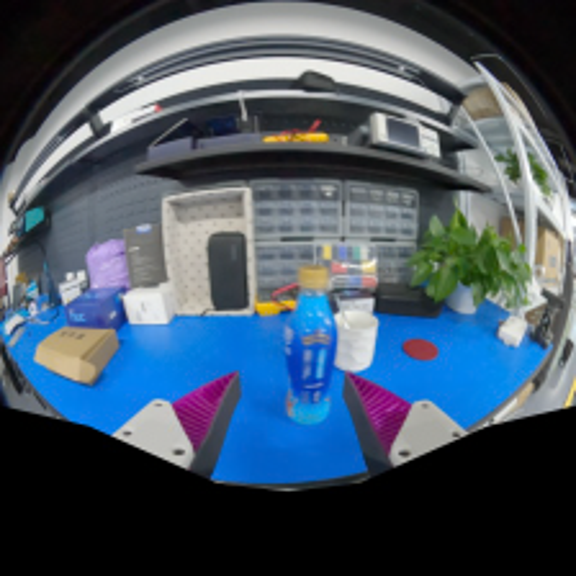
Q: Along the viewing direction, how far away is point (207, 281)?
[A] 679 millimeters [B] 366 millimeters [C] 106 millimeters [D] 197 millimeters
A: A
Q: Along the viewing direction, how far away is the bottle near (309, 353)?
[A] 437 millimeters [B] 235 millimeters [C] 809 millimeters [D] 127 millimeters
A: B
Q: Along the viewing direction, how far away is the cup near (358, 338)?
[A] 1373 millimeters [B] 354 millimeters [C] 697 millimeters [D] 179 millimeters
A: B
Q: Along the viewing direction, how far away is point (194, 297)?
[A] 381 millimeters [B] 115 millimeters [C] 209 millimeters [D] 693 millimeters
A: D
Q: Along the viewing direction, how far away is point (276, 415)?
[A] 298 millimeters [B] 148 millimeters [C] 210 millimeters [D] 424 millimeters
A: A
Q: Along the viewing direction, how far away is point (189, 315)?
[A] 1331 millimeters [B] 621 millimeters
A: B
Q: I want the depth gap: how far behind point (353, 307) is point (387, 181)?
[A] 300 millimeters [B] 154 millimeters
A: B
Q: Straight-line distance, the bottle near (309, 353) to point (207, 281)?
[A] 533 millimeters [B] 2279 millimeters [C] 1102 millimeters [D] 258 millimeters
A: A
